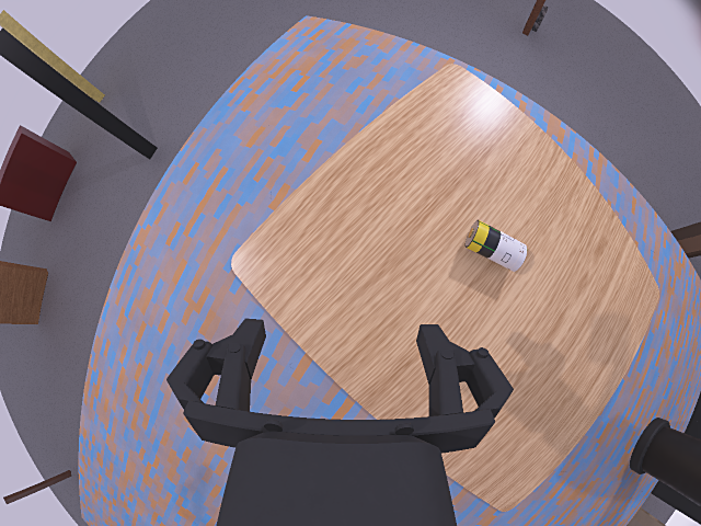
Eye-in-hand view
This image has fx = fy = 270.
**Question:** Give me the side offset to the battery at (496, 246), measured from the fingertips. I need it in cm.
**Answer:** 12.2 centimeters right

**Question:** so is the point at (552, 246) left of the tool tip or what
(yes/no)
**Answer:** no

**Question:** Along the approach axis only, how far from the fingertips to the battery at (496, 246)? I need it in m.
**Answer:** approx. 0.095 meters

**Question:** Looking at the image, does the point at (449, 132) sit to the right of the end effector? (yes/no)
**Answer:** yes

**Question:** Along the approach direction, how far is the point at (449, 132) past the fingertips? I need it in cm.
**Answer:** approx. 18.5 centimeters

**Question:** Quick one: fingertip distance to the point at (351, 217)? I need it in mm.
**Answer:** approx. 142 millimeters

